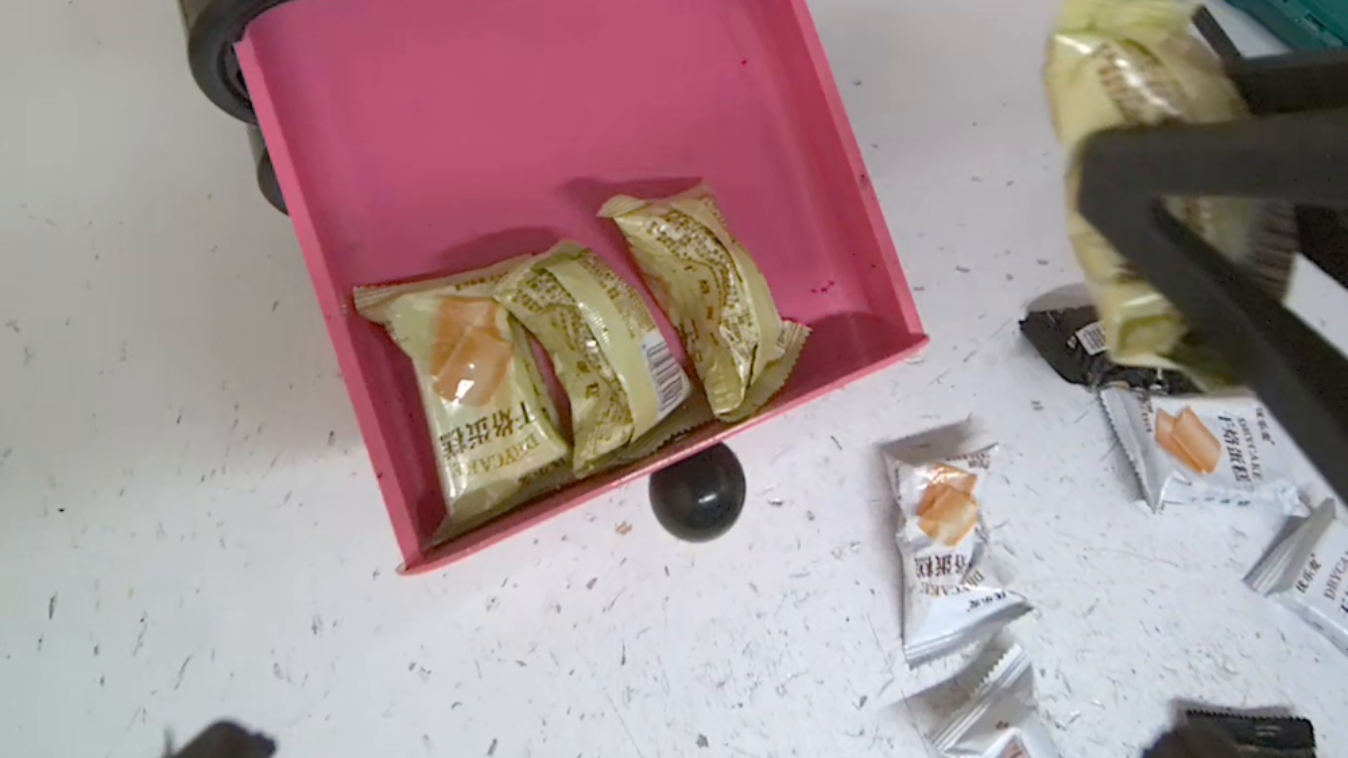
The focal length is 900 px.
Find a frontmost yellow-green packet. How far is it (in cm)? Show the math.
Position in the image: (704, 281)
Edges: (664, 200), (772, 394)
Apparent span = sqrt((772 - 664)^2 + (394 - 200)^2) = 222 px
True span ≈ 6.9 cm
Distance = focal length * true span / apparent span = 900 * 6.9 / 222 = 28.0 cm
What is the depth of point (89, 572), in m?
0.34
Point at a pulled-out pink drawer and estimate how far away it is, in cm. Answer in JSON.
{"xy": [479, 96], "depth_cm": 30.4}
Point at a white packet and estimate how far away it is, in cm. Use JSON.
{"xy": [1324, 568], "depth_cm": 40.2}
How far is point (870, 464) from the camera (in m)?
0.40
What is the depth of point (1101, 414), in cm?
42.2
